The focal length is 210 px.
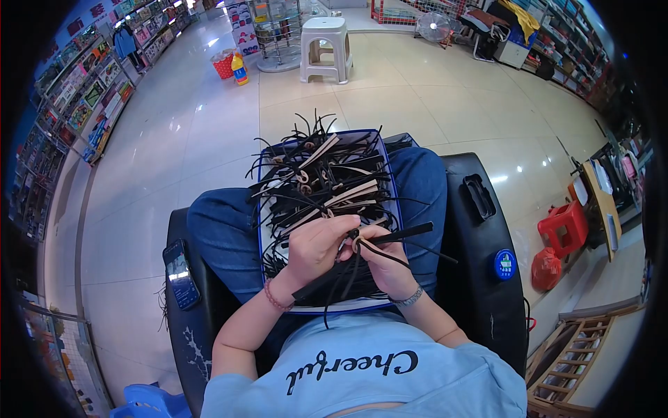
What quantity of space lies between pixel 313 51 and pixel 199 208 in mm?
1685

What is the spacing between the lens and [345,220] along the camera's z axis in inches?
10.71

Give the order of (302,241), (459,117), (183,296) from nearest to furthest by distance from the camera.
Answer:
1. (302,241)
2. (183,296)
3. (459,117)

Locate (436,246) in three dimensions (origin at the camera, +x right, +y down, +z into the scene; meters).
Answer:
(0.222, 0.077, 0.423)

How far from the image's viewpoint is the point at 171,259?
39.2cm

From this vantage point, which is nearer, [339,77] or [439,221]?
[439,221]

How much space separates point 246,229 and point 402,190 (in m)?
0.320

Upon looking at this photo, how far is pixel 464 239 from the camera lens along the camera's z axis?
41.6cm

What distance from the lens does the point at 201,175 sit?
1.113m

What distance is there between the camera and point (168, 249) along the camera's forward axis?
40.1cm

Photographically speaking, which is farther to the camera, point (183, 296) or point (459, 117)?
point (459, 117)

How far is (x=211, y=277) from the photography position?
1.381ft

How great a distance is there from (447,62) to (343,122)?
141.6 cm

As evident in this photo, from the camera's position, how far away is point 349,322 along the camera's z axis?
352mm

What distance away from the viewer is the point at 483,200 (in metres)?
0.417

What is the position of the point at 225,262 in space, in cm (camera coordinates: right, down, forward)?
(-21.9, 10.4, 38.3)

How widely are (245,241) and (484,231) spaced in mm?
518

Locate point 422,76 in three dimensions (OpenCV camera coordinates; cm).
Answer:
(79.4, -120.7, 151.1)

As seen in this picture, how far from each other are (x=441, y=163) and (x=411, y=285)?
10.98 inches

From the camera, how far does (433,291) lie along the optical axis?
18.30 inches

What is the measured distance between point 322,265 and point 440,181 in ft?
1.018

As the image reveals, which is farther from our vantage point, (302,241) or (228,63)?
(228,63)

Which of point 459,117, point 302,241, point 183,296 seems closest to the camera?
point 302,241
